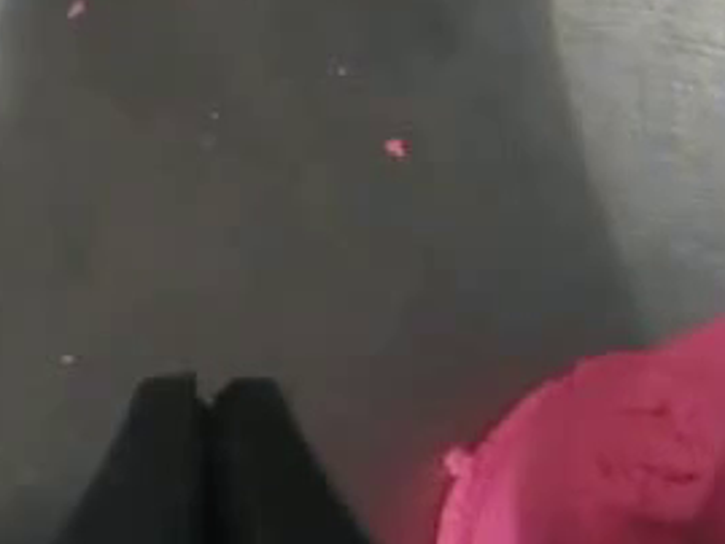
How much farther off is the spot at (x=683, y=30) than the spot at (x=308, y=389)? Give it in cm. Just the number. -> 3.8
how far is it the spot at (x=559, y=367) to the spot at (x=238, y=122)
Give it in cm. Just the number. -> 5.3
Given 40 cm, is the spot at (x=238, y=122) nearer the camera than that? True or false? -> True
Which is at less depth: the spot at (x=71, y=472) or the spot at (x=613, y=144)? -> spot at (x=71, y=472)
Give me the depth of the spot at (x=559, y=367). Give it in cm. Just the number. -> 18.3
Depth to the spot at (x=532, y=354), please. Give it in cm. Just the number. -> 18.2
